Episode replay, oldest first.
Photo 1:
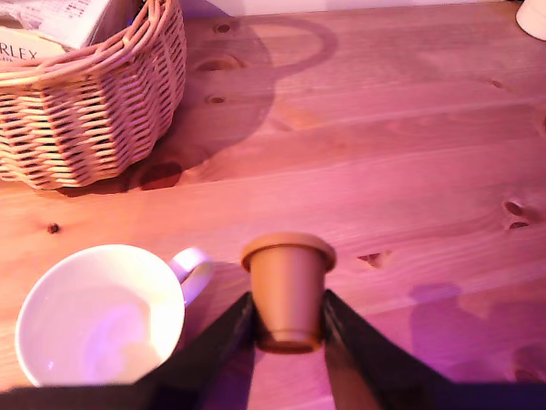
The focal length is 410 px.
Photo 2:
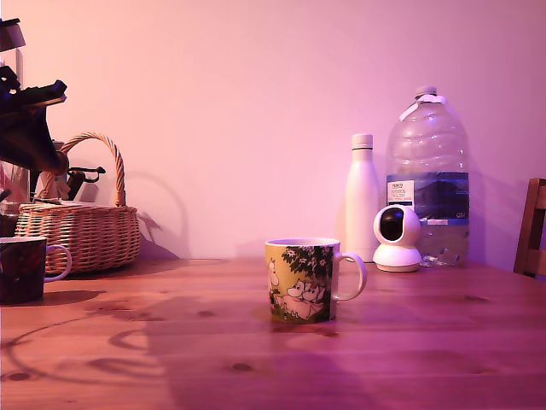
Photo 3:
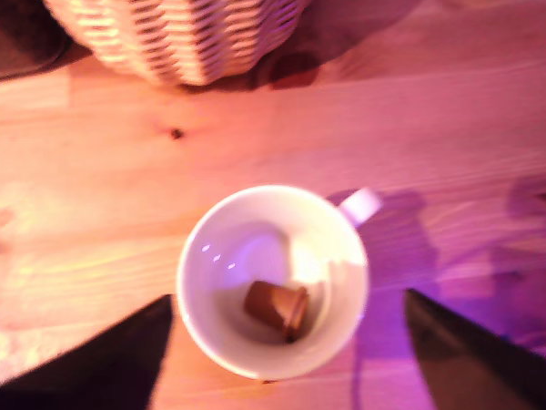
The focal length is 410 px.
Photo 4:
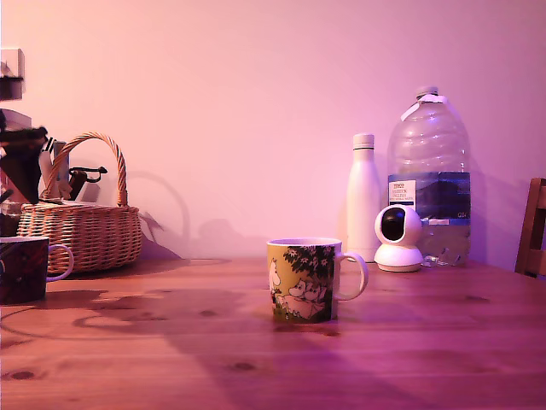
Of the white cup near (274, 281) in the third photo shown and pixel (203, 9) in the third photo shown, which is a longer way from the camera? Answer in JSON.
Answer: {"value": "white cup near (274, 281) in the third photo shown"}
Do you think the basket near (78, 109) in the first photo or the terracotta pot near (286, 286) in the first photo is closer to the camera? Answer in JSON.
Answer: {"value": "terracotta pot"}
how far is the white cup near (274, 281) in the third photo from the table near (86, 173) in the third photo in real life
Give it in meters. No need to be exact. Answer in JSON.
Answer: {"value_m": 0.14}
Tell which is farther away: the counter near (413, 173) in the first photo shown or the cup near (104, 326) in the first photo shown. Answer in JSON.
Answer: {"value": "counter"}
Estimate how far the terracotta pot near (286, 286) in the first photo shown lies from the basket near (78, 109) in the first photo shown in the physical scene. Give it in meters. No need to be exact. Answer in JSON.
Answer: {"value_m": 0.21}
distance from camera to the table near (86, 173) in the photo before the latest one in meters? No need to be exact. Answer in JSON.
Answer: {"value_m": 0.27}
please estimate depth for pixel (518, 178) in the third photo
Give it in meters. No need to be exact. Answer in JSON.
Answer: {"value_m": 0.27}
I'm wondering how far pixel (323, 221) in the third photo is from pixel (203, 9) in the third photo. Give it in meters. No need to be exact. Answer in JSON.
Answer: {"value_m": 0.12}
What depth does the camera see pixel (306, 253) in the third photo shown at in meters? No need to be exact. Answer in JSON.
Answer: {"value_m": 0.25}
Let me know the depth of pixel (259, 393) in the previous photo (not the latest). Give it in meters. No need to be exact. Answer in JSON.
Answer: {"value_m": 0.24}
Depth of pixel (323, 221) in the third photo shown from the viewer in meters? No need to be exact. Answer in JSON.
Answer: {"value_m": 0.20}
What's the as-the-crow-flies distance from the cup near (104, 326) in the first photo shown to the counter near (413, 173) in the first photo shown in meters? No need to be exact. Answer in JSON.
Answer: {"value_m": 0.29}
